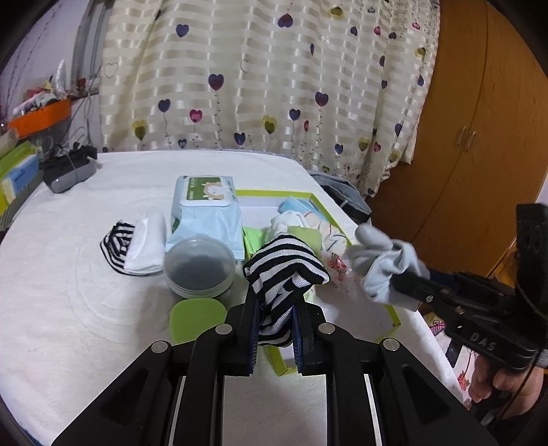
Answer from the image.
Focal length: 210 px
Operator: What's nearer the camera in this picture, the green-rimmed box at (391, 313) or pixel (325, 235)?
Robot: The green-rimmed box at (391, 313), by the look of it.
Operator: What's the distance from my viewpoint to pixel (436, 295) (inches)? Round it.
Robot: 5in from the camera.
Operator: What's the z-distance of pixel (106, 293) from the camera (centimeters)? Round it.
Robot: The camera is 18cm from pixel (106, 293).
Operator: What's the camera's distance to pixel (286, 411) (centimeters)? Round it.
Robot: Somewhere near 14cm.
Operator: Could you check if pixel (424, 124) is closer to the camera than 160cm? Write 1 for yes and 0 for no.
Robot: 1
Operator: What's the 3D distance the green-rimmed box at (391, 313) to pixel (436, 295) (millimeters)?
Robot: I get 117mm.
